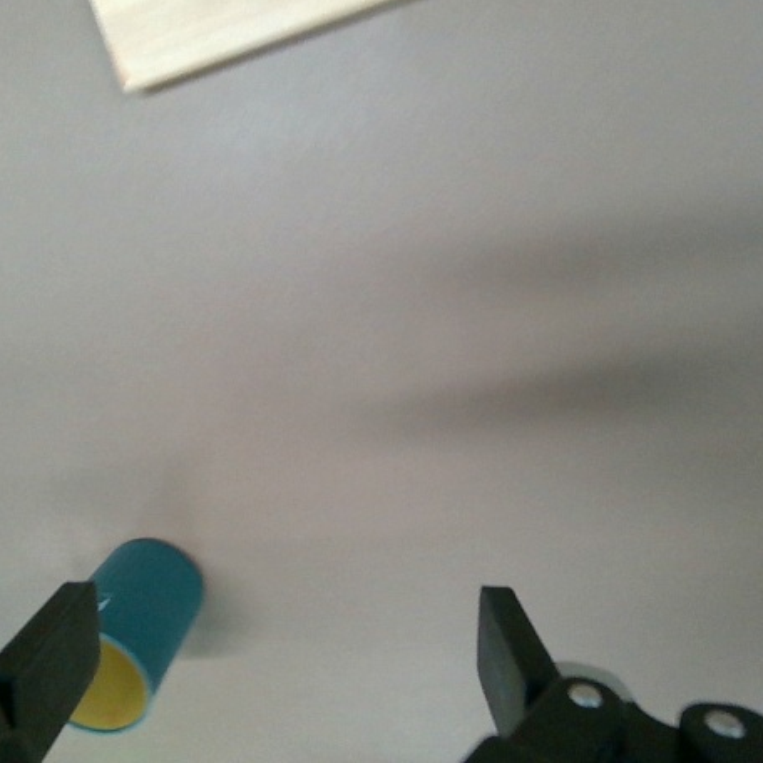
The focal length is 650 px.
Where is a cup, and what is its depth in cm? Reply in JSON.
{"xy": [143, 631], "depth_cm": 38.5}
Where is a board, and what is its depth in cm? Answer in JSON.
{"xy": [270, 10], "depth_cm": 31.8}
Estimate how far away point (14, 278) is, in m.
0.405
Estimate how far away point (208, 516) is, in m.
0.438
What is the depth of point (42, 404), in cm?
43.2
